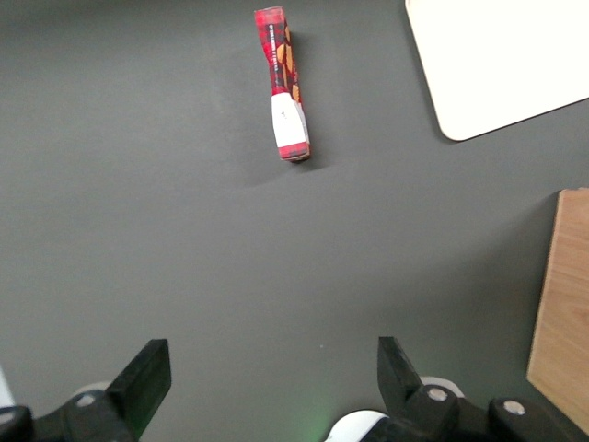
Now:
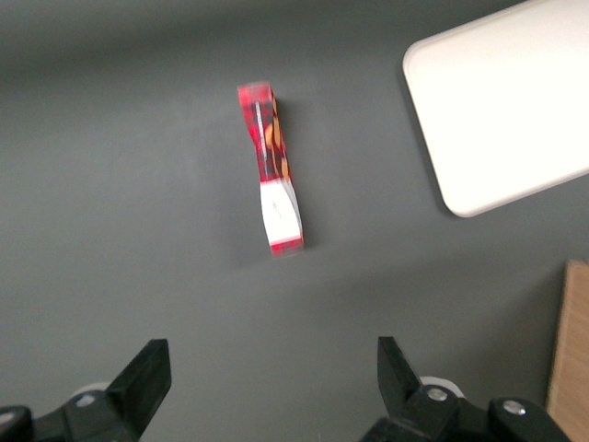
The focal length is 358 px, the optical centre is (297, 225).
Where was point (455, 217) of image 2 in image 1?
[450, 142]
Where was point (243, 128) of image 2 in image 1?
[261, 58]
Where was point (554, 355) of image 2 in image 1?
[544, 278]
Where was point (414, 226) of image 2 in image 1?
[412, 150]
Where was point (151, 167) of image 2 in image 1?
[182, 92]
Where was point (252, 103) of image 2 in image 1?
[266, 24]
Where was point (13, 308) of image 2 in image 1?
[66, 213]
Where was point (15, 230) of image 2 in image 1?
[70, 145]
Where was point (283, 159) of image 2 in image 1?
[295, 85]
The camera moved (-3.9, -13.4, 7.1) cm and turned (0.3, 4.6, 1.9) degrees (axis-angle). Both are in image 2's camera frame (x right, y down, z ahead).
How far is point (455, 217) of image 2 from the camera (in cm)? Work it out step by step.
Match in image 1: (450, 142)
Lens distortion: small
Corrected for the turn = (450, 142) rotated by (-0.3, -4.6, -1.9) degrees = (414, 142)
Parallax in y = 142 − 217 = -75 px
Pixels from centre = 142 − 225 = -83 px
Depth = (focal length × move down − pixels from centre × move ahead) ÷ parallax = (358 × (-13.4) − (-83) × 7.1) ÷ (-75) = (-4797.2 − (-589.3)) ÷ (-75) = -4207.9 ÷ (-75) = 56.1 cm
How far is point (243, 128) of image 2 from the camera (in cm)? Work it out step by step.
Match in image 1: (261, 58)
Lens distortion: small
Corrected for the turn = (261, 58) rotated by (-0.3, -4.6, -1.9) degrees = (226, 60)
Parallax in y = 60 − 128 = -68 px
Pixels from centre = 60 − 225 = -165 px
Depth = (focal length × move down − pixels from centre × move ahead) ÷ parallax = (358 × (-13.4) − (-165) × 7.1) ÷ (-68) = (-4797.2 − (-1171.5)) ÷ (-68) = -3625.7 ÷ (-68) = 53.3 cm
